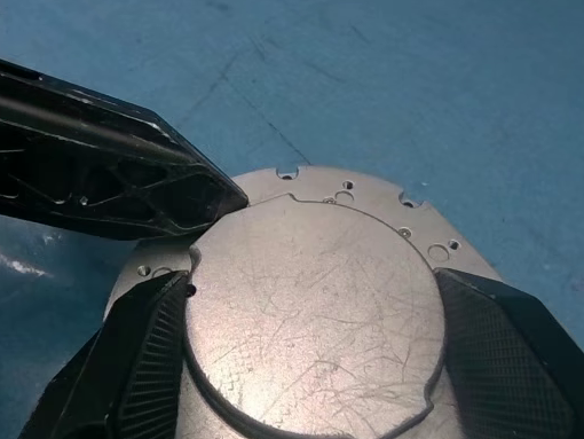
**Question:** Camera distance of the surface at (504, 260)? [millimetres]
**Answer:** Around 171 millimetres.

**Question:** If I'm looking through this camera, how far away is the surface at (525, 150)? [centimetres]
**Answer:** Roughly 20.8 centimetres.

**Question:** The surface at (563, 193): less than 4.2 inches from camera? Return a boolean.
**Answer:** False

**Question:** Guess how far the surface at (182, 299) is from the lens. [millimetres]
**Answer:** About 95 millimetres from the camera.

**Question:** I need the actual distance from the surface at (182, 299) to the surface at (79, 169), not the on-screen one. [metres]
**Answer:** Somewhere around 0.034 metres.

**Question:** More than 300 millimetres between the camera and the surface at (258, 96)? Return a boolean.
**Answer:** False

